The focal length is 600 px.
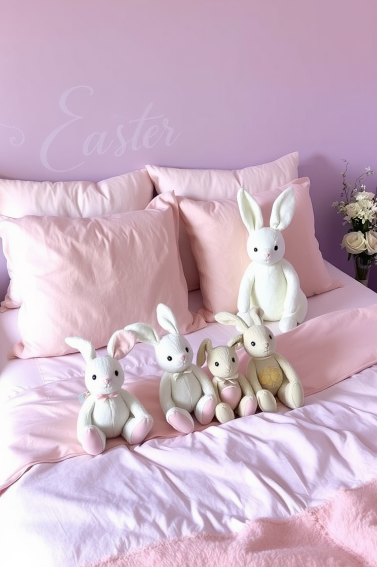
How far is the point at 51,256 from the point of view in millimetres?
1759

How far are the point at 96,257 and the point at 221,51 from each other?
0.93 m

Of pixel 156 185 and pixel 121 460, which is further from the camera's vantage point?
pixel 156 185

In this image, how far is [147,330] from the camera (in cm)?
151

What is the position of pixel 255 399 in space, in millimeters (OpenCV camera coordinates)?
(169, 291, 1533)

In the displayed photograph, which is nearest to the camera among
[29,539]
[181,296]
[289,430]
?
[29,539]

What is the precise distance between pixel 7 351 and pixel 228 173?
3.27ft

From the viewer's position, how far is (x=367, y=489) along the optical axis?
1275mm

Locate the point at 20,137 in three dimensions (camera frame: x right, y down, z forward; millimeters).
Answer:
(-556, -481, 1961)

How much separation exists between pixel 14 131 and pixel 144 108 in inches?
17.9

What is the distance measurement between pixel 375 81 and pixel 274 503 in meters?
1.86

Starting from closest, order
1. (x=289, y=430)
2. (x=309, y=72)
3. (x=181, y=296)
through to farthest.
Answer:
(x=289, y=430) < (x=181, y=296) < (x=309, y=72)

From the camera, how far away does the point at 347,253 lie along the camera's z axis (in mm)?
2641

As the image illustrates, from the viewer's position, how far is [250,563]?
3.52 feet

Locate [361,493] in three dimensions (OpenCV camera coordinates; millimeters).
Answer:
(353, 428, 1256)

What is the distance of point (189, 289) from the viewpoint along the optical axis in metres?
2.22

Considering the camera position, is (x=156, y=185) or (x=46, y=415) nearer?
(x=46, y=415)

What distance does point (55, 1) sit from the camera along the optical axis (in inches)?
73.1

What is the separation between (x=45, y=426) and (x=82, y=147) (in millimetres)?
1004

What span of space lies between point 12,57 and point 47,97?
0.53 feet

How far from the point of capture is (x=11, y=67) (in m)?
1.87

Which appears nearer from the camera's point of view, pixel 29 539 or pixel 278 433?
pixel 29 539

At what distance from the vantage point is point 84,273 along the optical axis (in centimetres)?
177
